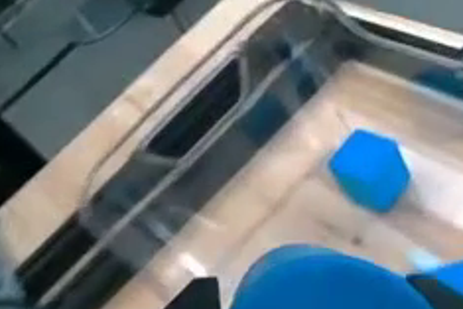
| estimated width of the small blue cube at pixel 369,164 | 4 centimetres |
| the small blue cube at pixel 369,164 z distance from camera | 35 centimetres |
